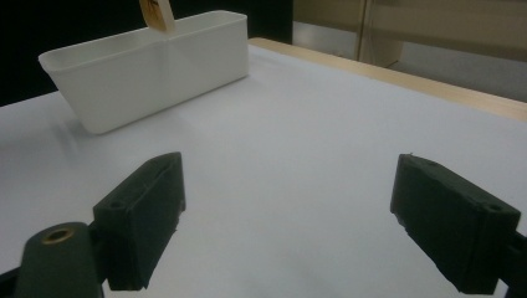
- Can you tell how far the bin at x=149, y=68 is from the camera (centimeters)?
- 35.1 cm.
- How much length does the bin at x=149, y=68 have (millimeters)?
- 256 mm.
